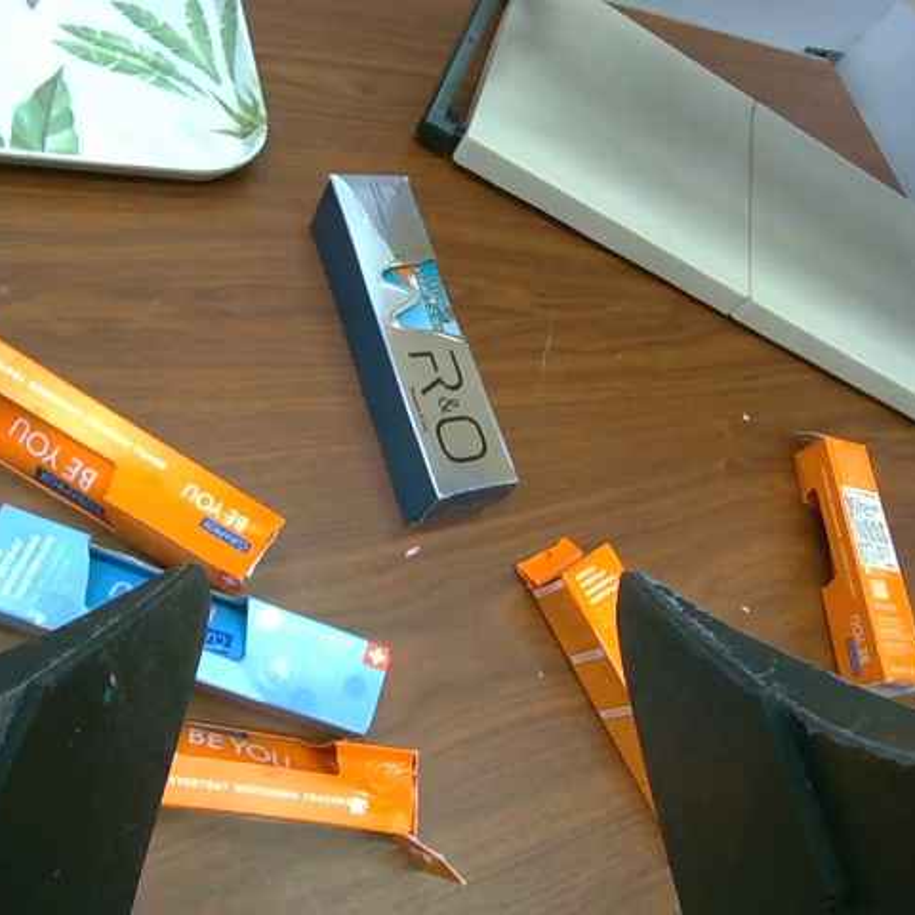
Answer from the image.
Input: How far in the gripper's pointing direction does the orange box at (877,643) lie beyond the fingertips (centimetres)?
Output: Ignoring sideways offset, the orange box at (877,643) is ahead of the fingertips along the approach axis by 12.6 cm.
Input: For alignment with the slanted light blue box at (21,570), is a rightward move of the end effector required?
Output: no
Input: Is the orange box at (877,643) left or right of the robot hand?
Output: To center on the orange box at (877,643), the arm must translate right.
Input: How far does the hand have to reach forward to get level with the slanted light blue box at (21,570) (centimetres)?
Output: Along where the gripper points, the separation between its tips and the slanted light blue box at (21,570) is 6.8 cm.
